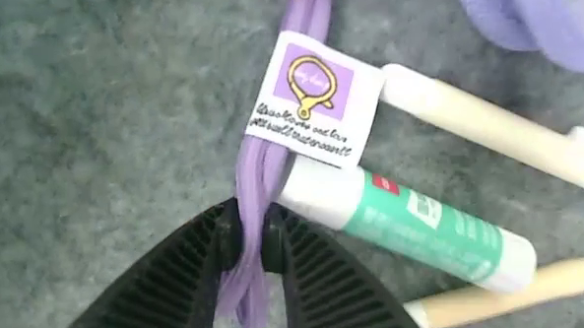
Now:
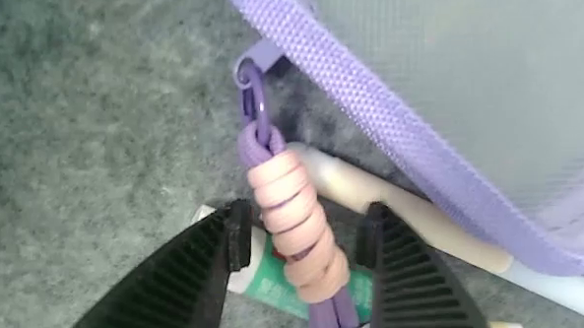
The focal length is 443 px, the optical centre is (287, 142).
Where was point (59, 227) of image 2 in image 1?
[150, 178]
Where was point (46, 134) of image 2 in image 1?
[137, 82]
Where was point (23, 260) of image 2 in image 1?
[113, 216]
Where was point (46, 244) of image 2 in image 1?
[137, 198]
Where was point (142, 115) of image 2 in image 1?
[231, 57]
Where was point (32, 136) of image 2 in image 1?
[124, 84]
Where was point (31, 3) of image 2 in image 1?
out of view
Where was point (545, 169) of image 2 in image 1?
out of view
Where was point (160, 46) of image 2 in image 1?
out of view
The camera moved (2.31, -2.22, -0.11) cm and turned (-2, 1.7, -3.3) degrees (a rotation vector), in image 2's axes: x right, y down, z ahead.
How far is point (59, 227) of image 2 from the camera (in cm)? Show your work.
In image 1: (150, 178)
Lens distortion: small
Corrected for the turn = (150, 178) rotated by (2, -1.7, 3.3) degrees = (134, 154)
Shift in x = 134 - 59 = 75 px
Pixels from centre = 134 - 287 = -153 px
Depth = (focal length · move right - pixels from centre · move ahead) / shift = (443 · 2.31 - (-153) · (-0.11)) / 75 = (1023.33 - 16.83) / 75 = 1006.5 / 75 = 13.4 cm
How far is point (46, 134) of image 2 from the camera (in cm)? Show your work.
In image 1: (137, 82)
Lens distortion: small
Corrected for the turn = (137, 82) rotated by (2, -1.7, 3.3) degrees = (126, 56)
Shift in x = 126 - 46 = 80 px
Pixels from centre = 126 - 287 = -161 px
Depth = (focal length · move right - pixels from centre · move ahead) / shift = (443 · 2.31 - (-161) · (-0.11)) / 80 = (1023.33 - 17.71) / 80 = 1005.62 / 80 = 12.6 cm
